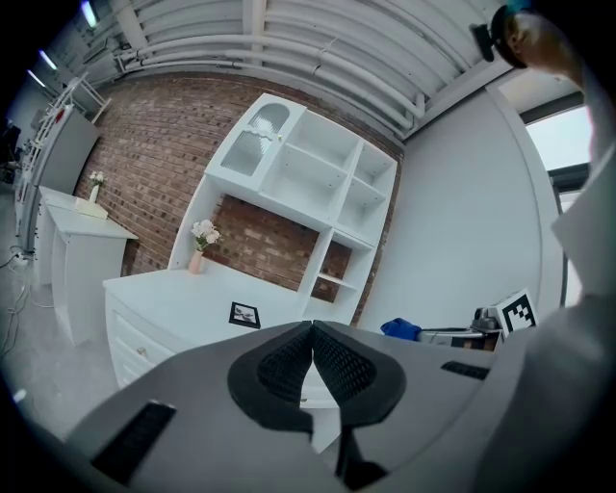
> What's the depth of the spot at <266, 126> in this frame?
Maybe 0.646 metres.
> I'm trying to tell which is farther from the camera, the spot at <228, 298> or the spot at <303, 353>.
It would be the spot at <228, 298>.
> Is the spot at <285, 329> further away from the camera than the spot at <313, 182>?
Nope
